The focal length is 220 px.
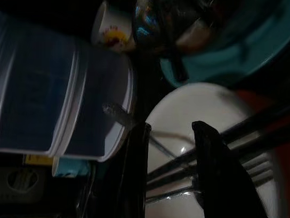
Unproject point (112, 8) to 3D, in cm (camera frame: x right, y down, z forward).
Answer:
(-5.6, -17.4, 36.8)

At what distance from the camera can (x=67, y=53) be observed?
33.6 centimetres

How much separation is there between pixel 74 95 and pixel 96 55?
80 millimetres

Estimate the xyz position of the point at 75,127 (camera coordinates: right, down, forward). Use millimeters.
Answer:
(-106, 27, 337)

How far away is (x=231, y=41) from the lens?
184mm

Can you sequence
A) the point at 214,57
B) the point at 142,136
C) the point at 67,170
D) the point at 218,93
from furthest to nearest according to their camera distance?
1. the point at 67,170
2. the point at 214,57
3. the point at 218,93
4. the point at 142,136

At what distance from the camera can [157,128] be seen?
204 mm

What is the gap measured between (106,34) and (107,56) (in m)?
0.040

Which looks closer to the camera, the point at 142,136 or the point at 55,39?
the point at 142,136

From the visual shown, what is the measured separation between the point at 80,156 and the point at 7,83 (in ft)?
0.497

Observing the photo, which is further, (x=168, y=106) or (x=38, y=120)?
(x=38, y=120)

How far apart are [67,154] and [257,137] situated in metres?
0.304

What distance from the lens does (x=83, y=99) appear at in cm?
33.1

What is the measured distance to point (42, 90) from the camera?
0.318m

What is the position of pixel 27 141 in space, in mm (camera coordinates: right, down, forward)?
(-168, 46, 315)

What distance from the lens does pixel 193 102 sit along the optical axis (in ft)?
0.549

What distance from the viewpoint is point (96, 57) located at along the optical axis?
35.3 centimetres

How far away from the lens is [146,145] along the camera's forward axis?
9.3cm

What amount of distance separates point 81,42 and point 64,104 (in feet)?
0.355

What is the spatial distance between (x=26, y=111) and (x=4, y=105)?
2.7 cm

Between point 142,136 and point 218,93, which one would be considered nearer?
point 142,136

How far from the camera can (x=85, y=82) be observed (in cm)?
33.2

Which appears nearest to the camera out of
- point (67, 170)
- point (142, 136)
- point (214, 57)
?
point (142, 136)
